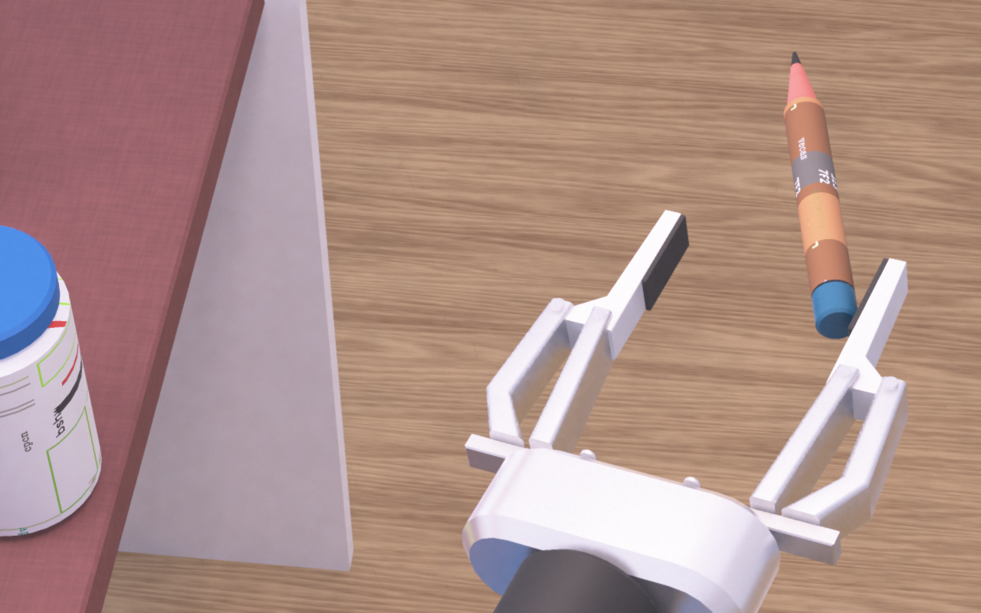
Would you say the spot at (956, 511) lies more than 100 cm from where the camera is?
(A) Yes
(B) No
A
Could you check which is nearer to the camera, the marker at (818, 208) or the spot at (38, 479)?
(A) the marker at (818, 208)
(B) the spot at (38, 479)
A
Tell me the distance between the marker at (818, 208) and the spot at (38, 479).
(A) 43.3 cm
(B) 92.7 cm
A
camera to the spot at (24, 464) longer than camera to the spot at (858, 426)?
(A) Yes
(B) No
B
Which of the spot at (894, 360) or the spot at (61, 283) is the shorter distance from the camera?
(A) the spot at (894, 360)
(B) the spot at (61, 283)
B
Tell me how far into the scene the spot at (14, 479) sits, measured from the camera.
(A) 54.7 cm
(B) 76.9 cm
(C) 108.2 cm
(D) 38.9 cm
C
